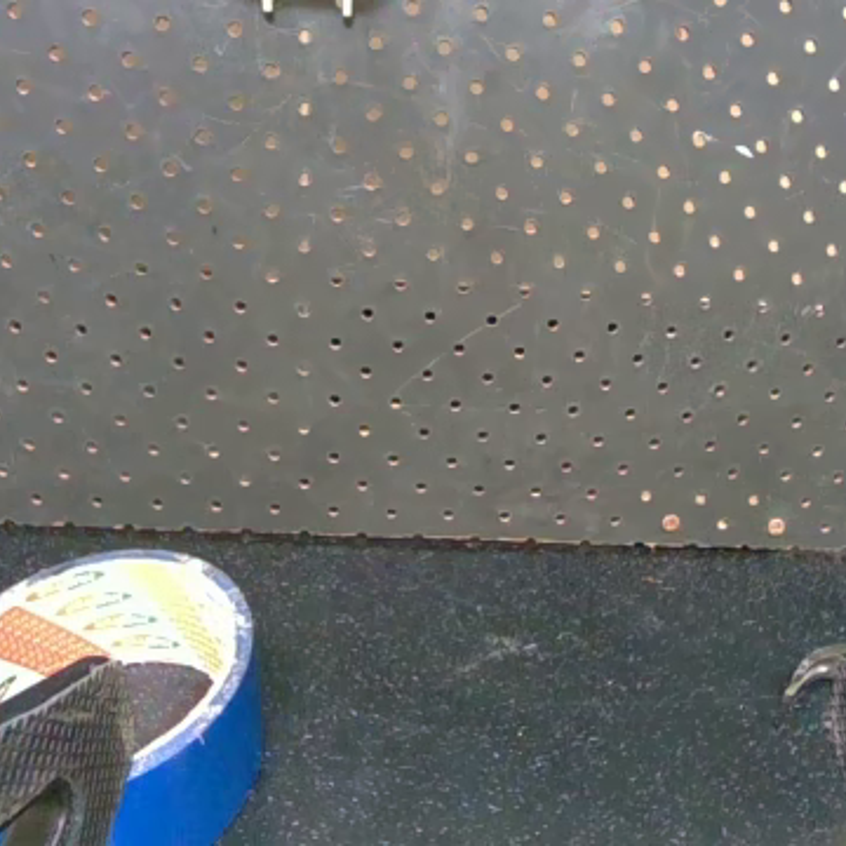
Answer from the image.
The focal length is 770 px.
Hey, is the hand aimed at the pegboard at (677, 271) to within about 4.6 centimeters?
No
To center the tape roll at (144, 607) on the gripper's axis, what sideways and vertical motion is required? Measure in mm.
You'd move 121 millimeters left and 108 millimeters down.
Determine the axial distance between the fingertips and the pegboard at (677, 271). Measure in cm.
About 23.9 centimeters, forward only.
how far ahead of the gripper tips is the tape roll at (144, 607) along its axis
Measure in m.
The tape roll at (144, 607): 0.131 meters.
